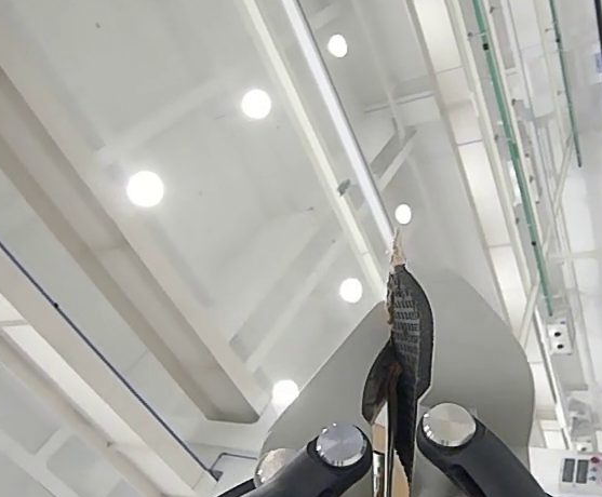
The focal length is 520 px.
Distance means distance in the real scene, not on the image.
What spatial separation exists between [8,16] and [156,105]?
0.902 meters

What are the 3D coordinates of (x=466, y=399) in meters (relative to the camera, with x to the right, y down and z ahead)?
(0.030, 0.029, 0.093)

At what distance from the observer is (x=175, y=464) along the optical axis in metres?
3.431

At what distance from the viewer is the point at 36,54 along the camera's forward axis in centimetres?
347.8

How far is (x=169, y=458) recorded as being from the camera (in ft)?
11.200

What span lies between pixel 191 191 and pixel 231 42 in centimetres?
119.1

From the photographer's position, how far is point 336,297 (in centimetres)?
454.9

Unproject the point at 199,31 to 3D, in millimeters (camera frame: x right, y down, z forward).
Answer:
(-747, -1524, 4040)

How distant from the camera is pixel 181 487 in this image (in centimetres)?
348.5

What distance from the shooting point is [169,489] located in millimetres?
3565

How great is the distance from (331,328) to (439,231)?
4.770 feet

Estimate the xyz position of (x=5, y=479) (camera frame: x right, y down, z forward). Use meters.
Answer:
(-1.745, 1.375, 3.262)

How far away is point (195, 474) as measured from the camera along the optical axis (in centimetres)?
347.9

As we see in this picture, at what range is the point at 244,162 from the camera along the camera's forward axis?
4196 millimetres

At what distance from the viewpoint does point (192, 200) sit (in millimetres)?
3949
